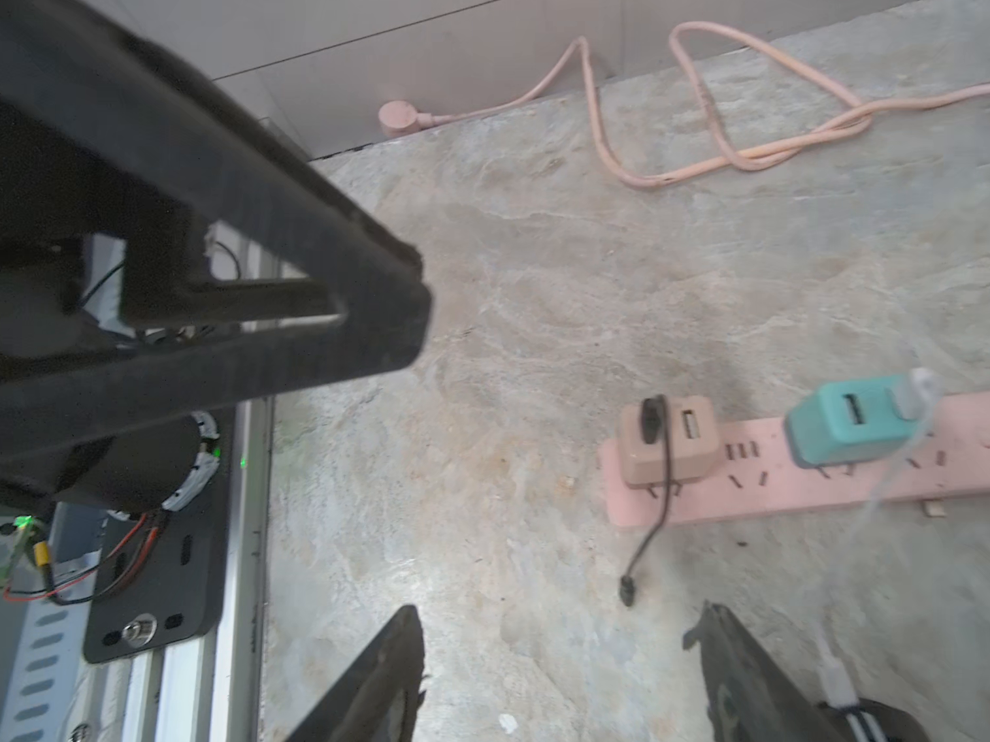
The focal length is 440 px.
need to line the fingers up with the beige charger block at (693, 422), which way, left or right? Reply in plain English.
With respect to the fingers, the beige charger block at (693, 422) is located on the right.
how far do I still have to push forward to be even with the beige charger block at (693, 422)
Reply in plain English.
Looking down the gripper's axis, the fingertips are behind the beige charger block at (693, 422) by 10.2cm.
